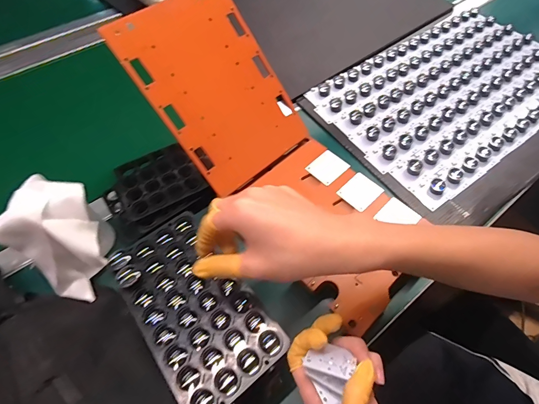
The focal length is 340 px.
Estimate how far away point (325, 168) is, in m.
0.479
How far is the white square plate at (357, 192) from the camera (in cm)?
45.7
